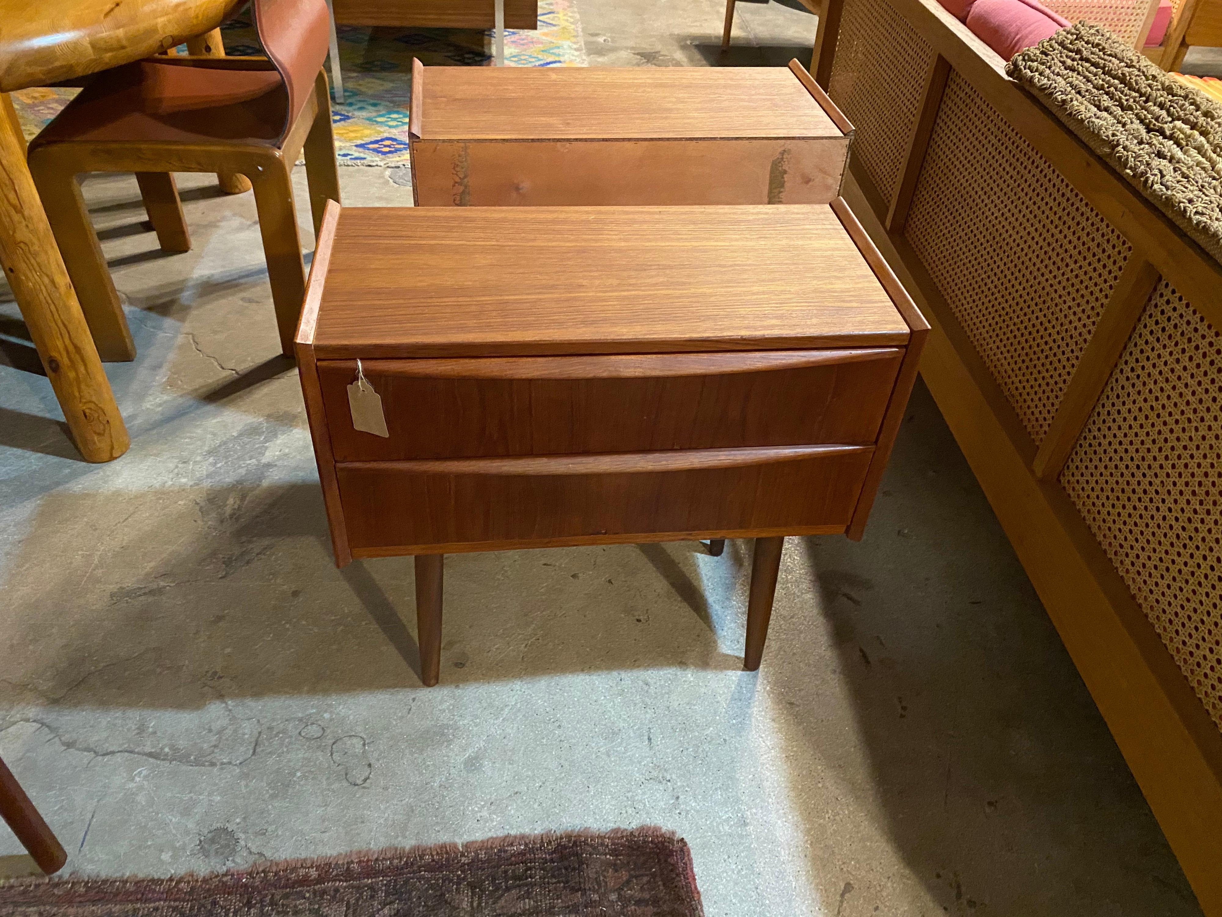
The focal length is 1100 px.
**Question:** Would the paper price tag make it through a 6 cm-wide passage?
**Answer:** Yes.

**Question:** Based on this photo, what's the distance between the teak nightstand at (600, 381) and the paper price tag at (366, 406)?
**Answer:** 21.0 cm.

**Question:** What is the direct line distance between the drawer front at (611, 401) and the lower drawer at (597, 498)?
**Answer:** 11.4 cm.

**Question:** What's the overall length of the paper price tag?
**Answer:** 6.8 cm.

